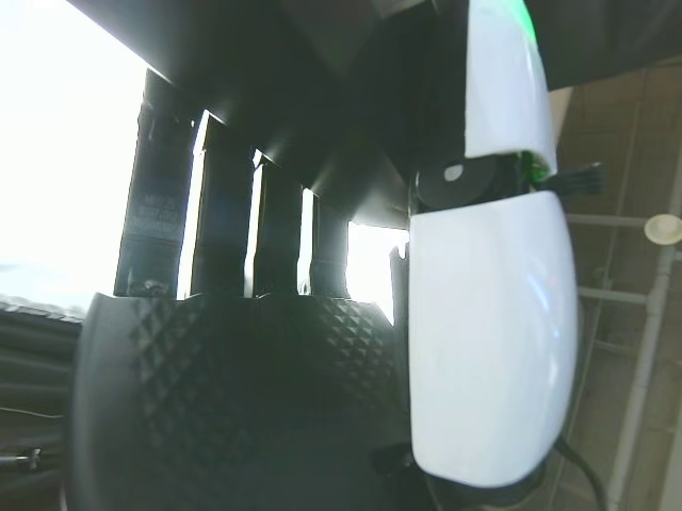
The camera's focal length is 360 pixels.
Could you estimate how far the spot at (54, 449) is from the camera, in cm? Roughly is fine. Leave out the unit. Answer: 46
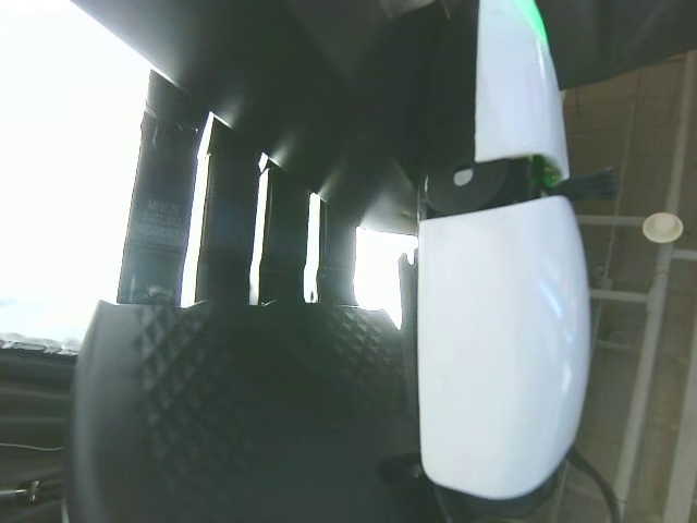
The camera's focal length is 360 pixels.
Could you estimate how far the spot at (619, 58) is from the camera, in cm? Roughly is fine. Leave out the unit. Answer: 92
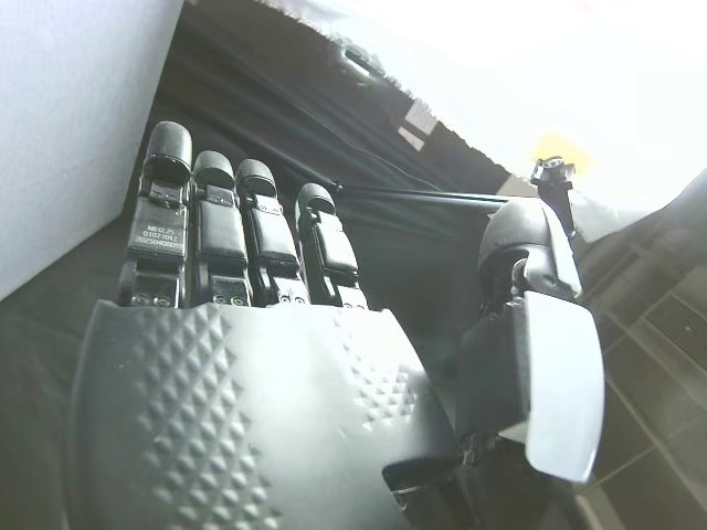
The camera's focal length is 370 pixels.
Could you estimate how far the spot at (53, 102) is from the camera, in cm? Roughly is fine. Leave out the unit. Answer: 27
